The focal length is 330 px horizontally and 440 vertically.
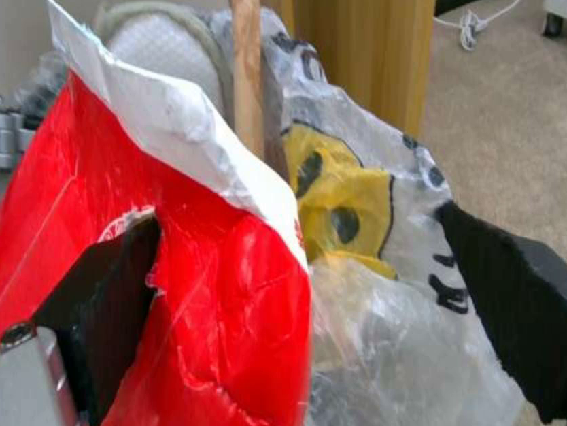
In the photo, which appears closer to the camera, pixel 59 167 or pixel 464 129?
pixel 59 167

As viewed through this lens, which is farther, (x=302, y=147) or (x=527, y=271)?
(x=302, y=147)

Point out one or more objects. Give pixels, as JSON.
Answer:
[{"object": "cup", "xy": [214, 302]}]

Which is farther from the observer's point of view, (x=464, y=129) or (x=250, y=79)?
(x=464, y=129)

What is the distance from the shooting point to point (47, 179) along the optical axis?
11.5 cm

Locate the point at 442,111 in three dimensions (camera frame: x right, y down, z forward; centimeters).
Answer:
(41.1, -19.7, 85.6)

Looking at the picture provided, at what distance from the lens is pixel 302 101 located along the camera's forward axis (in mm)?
138

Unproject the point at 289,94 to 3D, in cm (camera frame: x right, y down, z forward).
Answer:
(0.2, -3.7, 14.1)

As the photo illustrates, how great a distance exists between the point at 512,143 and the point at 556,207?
0.542 ft

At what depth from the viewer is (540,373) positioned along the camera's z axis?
80 mm

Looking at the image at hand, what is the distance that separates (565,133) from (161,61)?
3.018 ft

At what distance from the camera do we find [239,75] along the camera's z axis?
15.3 centimetres

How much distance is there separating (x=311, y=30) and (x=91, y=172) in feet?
1.740

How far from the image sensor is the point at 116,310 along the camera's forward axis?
8.4cm

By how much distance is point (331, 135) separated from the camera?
0.437 feet

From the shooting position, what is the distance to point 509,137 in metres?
0.769

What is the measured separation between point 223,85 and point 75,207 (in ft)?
0.305

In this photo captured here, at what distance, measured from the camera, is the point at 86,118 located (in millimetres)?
113
